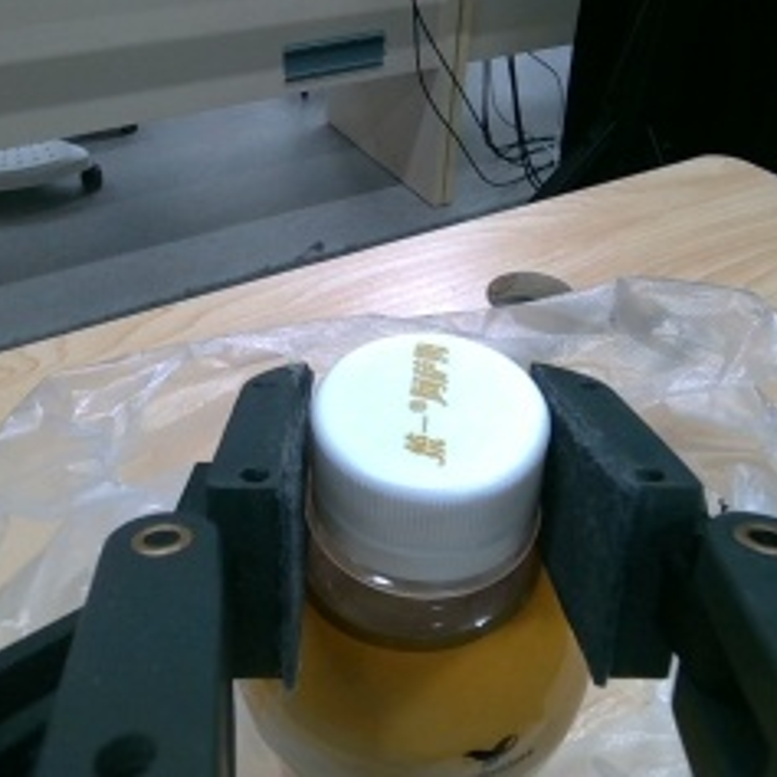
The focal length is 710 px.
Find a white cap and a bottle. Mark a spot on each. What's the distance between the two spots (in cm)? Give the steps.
White cap: pixel (427, 408), depth ≈ 7.4 cm
Bottle: pixel (444, 680), depth ≈ 7.9 cm
Difference across the image ≈ 3.1 cm
Depth difference = 7.9 - 7.4 = 0.5 cm
Straight-line distance = √(difference across the image² + depth difference²) = √(3.1² + 0.5²) = 3.1 cm
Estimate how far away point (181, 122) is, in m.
2.066
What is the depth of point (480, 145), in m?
1.665
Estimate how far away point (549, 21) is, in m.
1.518
